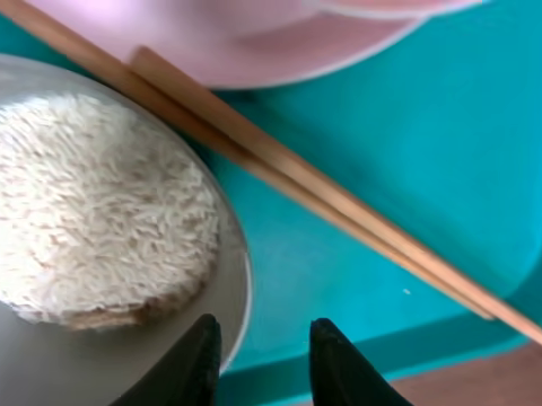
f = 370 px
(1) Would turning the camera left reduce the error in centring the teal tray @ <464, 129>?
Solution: No
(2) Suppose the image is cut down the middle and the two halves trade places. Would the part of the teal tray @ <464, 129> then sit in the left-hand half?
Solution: Yes
